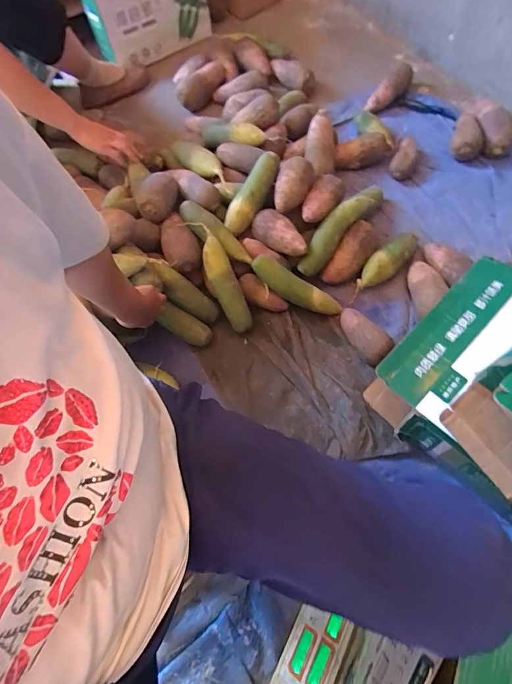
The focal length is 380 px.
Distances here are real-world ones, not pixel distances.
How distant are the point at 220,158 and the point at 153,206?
0.226m

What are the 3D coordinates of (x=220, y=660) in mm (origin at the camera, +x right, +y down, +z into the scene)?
(-57, 512, 602)

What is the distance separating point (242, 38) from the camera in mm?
1132

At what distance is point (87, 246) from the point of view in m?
0.348

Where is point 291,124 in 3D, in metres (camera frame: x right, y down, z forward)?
(0.098, -0.576, 1.039)

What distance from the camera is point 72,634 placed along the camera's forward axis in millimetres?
250

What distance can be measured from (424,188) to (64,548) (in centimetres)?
103.6

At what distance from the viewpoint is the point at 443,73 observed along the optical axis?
3.572ft

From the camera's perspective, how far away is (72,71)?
3.292ft

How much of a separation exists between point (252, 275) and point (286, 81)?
644mm

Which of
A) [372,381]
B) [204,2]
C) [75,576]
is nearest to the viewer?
[75,576]

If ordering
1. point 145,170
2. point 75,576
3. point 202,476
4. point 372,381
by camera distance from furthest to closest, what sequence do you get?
point 145,170
point 372,381
point 202,476
point 75,576

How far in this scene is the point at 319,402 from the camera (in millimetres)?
764

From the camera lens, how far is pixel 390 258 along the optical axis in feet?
2.692

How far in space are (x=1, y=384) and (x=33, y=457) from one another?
0.044 m

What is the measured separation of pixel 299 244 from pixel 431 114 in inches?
24.56

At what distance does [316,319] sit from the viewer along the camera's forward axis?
852 millimetres

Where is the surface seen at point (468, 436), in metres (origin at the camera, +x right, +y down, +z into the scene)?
(0.318, 0.142, 0.560)

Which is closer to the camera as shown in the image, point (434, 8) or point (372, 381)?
point (372, 381)

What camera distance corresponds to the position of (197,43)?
1.136 meters

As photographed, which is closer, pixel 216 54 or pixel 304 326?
pixel 304 326

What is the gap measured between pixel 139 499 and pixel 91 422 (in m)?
0.106

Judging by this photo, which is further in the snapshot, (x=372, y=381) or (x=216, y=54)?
(x=216, y=54)
